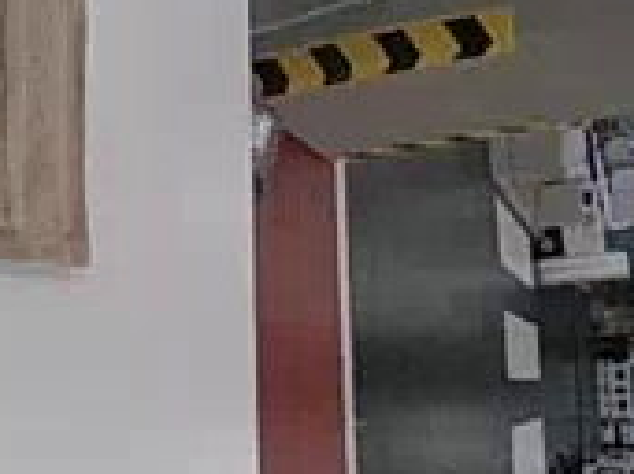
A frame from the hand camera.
what is distance of the spot at pixel (420, 383) to the camera
[cm] -> roughly 395 centimeters
how far away is the spot at pixel (628, 379) from the camera in this shot
[cm] -> roughly 1260 centimeters
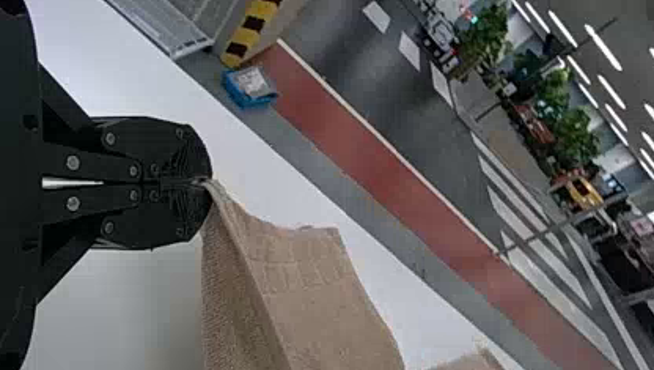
what is distance of the spot at pixel (557, 159) to the camera
[cm] -> roughly 675 centimeters
how far away is the spot at pixel (194, 353) from the camera in this shot
[cm] -> roughly 27 centimeters
